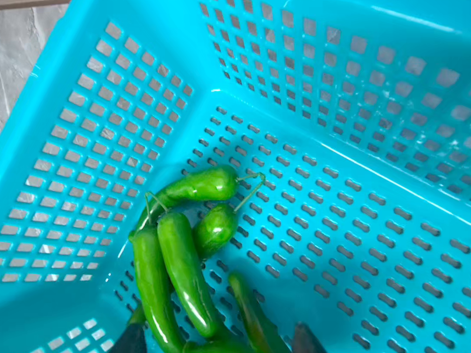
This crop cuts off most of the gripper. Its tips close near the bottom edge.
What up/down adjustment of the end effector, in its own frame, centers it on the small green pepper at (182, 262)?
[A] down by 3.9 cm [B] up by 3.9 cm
[A] down by 3.9 cm
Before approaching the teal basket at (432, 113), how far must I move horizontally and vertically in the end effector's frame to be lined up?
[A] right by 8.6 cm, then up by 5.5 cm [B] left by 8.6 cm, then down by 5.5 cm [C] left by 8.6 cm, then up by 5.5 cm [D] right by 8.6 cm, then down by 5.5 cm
[A] right by 8.6 cm, then up by 5.5 cm
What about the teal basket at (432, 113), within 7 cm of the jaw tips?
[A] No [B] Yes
[A] No
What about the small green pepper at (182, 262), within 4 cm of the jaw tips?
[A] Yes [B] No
[B] No
